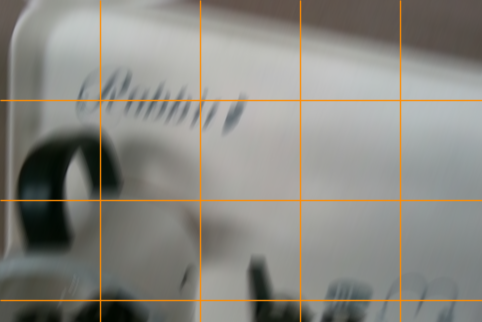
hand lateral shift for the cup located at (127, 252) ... left 2 cm
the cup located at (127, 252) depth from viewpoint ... 12 cm
